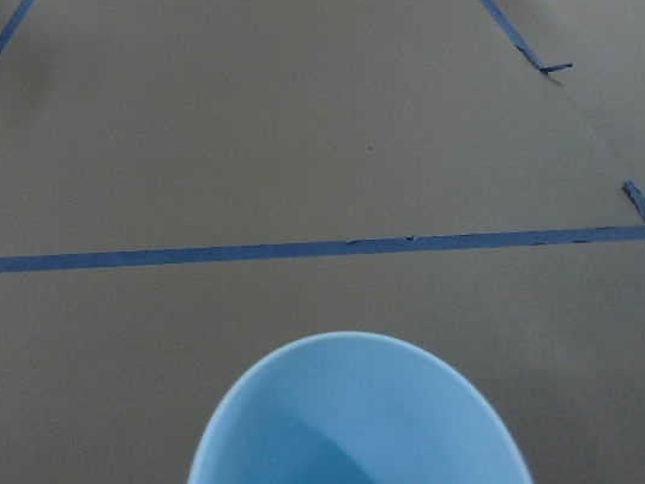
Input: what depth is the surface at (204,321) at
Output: Roughly 9.7in
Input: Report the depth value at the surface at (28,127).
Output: Roughly 13.4in
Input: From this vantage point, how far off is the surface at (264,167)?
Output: Roughly 12.7in
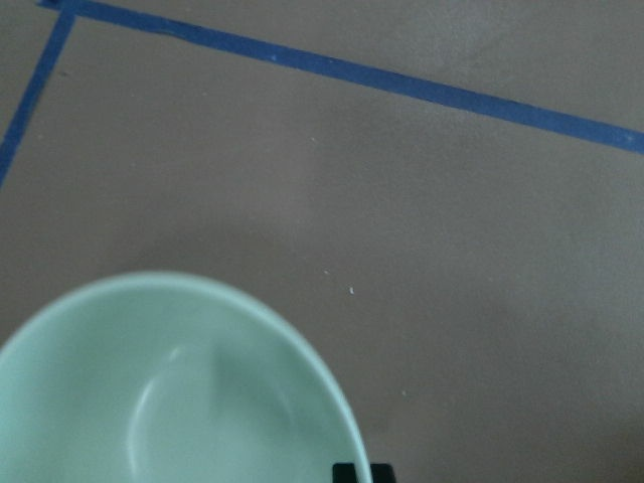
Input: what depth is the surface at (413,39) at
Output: Roughly 8.9in
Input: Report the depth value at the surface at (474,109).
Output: Roughly 8.6in
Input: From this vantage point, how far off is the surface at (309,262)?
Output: Roughly 8.2in
